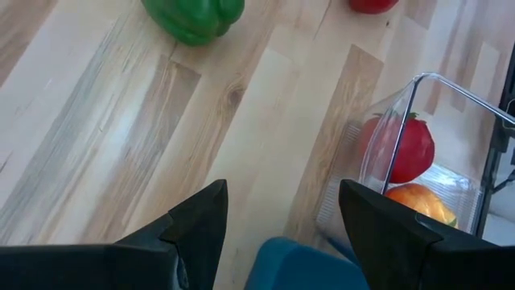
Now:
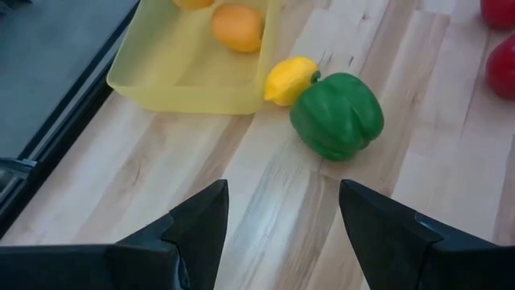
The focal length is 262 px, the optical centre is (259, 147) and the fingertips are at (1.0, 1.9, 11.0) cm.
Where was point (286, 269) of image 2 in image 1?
[124, 168]
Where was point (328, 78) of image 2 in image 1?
out of view
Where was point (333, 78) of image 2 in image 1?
out of view
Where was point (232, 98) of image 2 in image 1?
out of view
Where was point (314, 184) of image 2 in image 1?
[163, 72]
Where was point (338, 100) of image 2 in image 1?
out of view
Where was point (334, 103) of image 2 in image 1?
out of view
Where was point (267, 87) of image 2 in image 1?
out of view
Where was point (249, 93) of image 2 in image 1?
out of view
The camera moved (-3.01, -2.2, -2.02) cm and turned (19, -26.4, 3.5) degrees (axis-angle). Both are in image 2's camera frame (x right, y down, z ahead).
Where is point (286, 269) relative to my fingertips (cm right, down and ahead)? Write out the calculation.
Match in image 1: (124, 168)
Lens distortion: small
Without the rotation = (124, 168) rotated by (-19, 26.4, -3.5) degrees = (255, 259)
Disparity in x = 255 - 286 = -31 px
Pixels from centre = 255 - 259 = -4 px
Depth = (focal length * move right - pixels from centre * move ahead) / disparity = (262 * (-3.01) - (-4) * (-2.02)) / (-31) = (-788.62 - 8.08) / (-31) = -796.7 / (-31) = 25.7 cm
Right of the camera = (x - centre x) * depth / focal length = (286 - 259) * 25.7 / 262 = 2.6 cm
Down from the camera = (y - centre y) * depth / focal length = (269 - 147) * 25.7 / 262 = 12.0 cm
Offset = (right, down, depth) - fingertips = (2.6, 12.0, 25.7) - (1.0, 1.9, 11.0) = (1.6, 10.1, 14.7) cm
Would the fingertips close on that exact spot? no
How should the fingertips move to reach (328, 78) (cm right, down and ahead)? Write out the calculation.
Match in image 1: out of view, so can't triangulate
Estimated depth ~ 25.0 cm
Right of the camera = (x - centre x) * depth / focal length = (328 - 259) * 25.0 / 262 = 6.6 cm
Down from the camera = (y - centre y) * depth / focal length = (78 - 147) * 25.0 / 262 = -6.6 cm
Offset = (right, down, depth) - fingertips = (6.6, -6.6, 25.0) - (1.0, 1.9, 11.0) = (5.6, -8.5, 14.0) cm
Would the fingertips close on that exact spot? no
